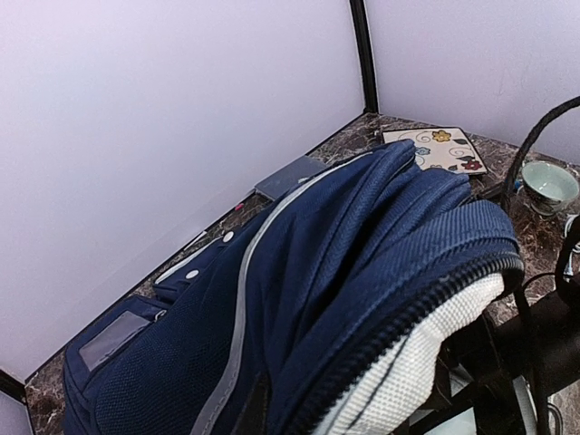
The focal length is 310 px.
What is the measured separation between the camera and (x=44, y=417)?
341mm

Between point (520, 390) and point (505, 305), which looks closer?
point (520, 390)

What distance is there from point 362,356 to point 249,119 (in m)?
0.625

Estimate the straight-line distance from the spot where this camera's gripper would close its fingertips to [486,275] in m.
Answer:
0.068

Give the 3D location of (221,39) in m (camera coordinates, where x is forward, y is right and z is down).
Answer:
(0.525, -0.117, -0.346)

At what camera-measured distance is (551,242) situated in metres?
0.377

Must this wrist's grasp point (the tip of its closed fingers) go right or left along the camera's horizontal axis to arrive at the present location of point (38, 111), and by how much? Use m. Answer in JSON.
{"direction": "left", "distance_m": 0.370}

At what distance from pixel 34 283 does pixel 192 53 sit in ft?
1.627

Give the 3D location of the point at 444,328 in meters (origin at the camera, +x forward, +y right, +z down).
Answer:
(0.067, 0.041, 0.027)

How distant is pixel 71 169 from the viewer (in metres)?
0.415

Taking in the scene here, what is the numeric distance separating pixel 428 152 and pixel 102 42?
0.671m

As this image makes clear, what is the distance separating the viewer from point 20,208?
36.9cm

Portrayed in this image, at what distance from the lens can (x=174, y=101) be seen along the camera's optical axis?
506 mm

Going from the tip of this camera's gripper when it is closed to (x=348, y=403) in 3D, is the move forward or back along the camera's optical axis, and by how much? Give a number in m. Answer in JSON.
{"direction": "back", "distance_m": 0.032}

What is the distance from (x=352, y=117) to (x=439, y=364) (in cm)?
86.1

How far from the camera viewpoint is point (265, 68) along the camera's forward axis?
0.618m

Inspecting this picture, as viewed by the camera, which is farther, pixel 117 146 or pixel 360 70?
pixel 360 70

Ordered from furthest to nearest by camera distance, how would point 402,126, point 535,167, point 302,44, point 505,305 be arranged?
point 402,126, point 302,44, point 535,167, point 505,305

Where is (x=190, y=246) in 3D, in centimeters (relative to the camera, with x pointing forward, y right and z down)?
(60.2, -18.2, 5.6)

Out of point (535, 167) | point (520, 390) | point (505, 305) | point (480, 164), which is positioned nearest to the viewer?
point (520, 390)

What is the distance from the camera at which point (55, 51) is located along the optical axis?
1.098 ft

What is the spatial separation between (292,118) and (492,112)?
532 millimetres

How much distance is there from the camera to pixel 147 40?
0.432 meters

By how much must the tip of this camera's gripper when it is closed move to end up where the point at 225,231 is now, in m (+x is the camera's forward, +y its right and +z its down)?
(0.509, -0.114, -0.029)

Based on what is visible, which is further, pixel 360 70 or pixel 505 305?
pixel 360 70

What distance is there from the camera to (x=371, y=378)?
62mm

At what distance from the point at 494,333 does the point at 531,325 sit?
24 millimetres
